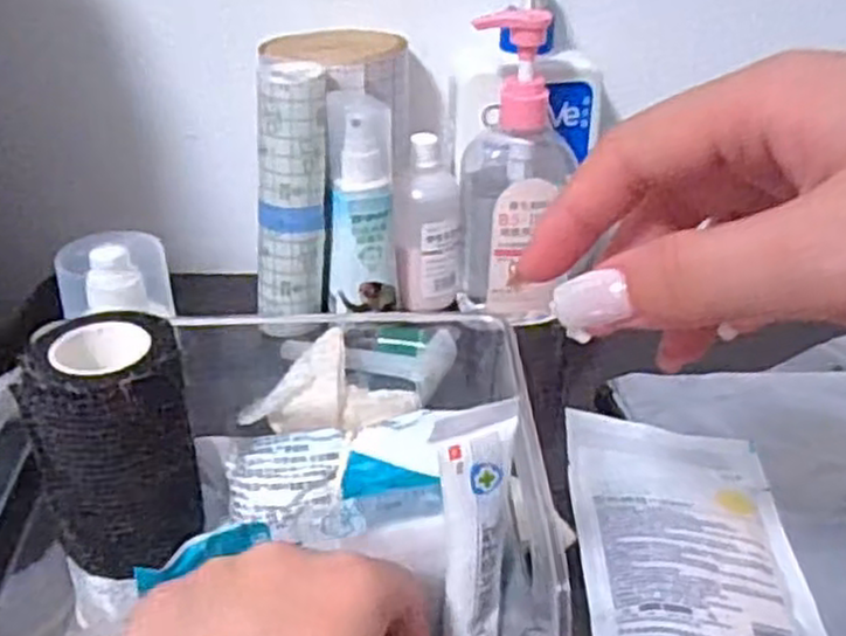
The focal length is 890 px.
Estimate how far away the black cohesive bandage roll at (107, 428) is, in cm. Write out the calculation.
Opposite edges: (77, 317), (131, 577)
True size ≈ 8.6 cm
Size in pixels = √((131 − 77)² + (577 − 317)²) = 266 px
Distance from the camera = focal length × true size ÷ size in pixels = 890 × 8.6 ÷ 266 = 28.8 cm
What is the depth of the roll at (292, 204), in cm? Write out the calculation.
Opposite edges: (290, 62), (290, 314)
True size ≈ 13.9 cm
Size in pixels = 314 − 62 = 252 px
Distance from the camera = focal length × true size ÷ size in pixels = 890 × 13.9 ÷ 252 = 49.1 cm
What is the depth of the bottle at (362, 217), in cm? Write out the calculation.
Opposite edges: (362, 94), (362, 308)
True size ≈ 12.0 cm
Size in pixels = 308 − 94 = 214 px
Distance from the camera = focal length × true size ÷ size in pixels = 890 × 12.0 ÷ 214 = 49.9 cm
